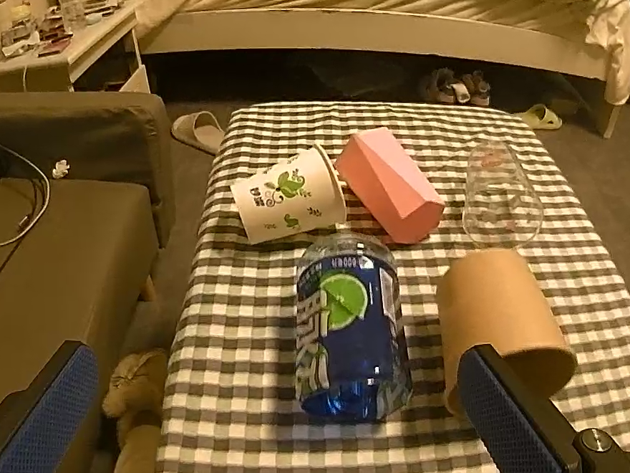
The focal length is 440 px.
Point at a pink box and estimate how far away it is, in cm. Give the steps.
Location: (374, 165)
Edge pixels: (352, 137), (430, 232)
Size in the image = sqrt((430 - 352)**2 + (232 - 137)**2) = 123 px
Actual size ~ 10.6 cm
Distance from the camera = focal length * actual size / size in the image = 440 * 10.6 / 123 = 37.9 cm
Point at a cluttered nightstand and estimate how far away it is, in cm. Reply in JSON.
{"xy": [91, 59], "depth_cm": 100.1}
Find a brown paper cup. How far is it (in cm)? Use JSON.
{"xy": [490, 298], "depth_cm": 23.0}
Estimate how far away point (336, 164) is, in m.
0.40
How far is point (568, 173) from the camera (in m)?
1.22
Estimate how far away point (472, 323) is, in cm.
22.5
